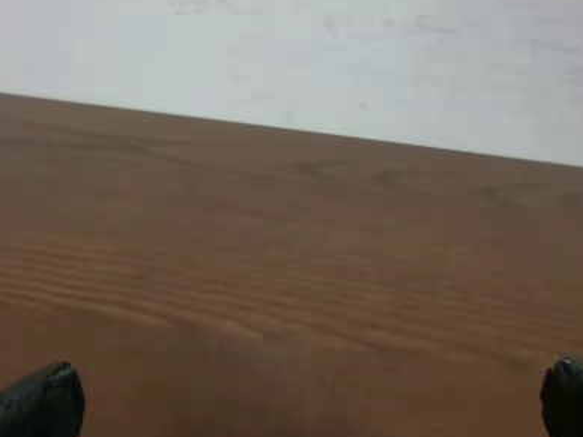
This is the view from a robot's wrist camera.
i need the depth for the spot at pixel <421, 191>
~20.0 inches

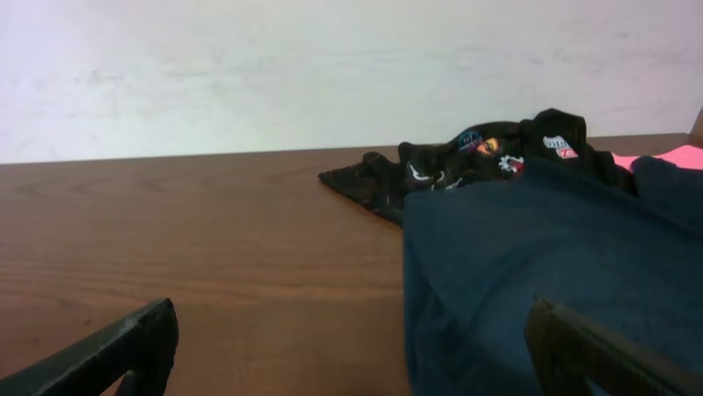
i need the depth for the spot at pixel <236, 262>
~14.6 inches

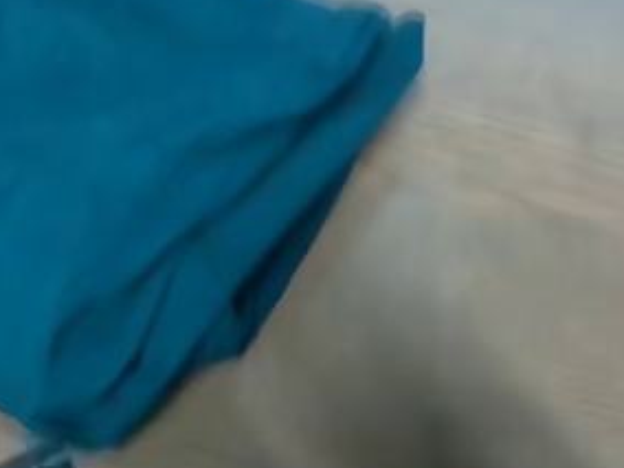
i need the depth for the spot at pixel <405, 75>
~14.0 inches

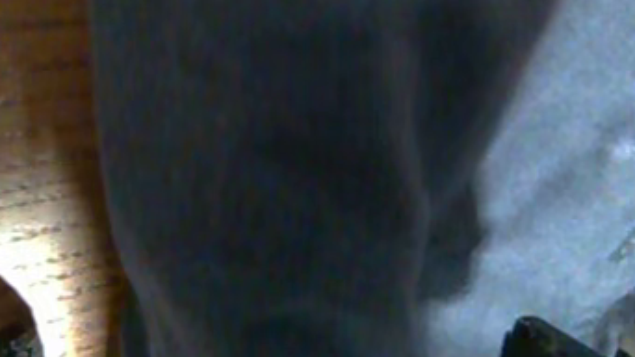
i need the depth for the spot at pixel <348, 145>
~4.1 inches

